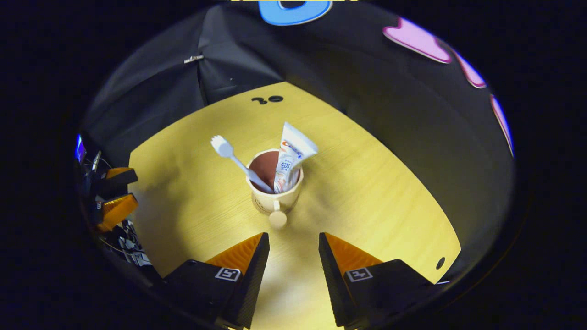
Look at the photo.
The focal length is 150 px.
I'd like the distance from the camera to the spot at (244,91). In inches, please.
~26.9 in
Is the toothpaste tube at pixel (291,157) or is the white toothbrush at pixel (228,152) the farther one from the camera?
the toothpaste tube
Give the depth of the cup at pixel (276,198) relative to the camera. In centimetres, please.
~17.9 cm
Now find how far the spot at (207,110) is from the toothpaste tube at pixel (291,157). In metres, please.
~0.494 m
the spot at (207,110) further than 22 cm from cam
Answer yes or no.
yes
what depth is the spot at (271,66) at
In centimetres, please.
~48.4 cm
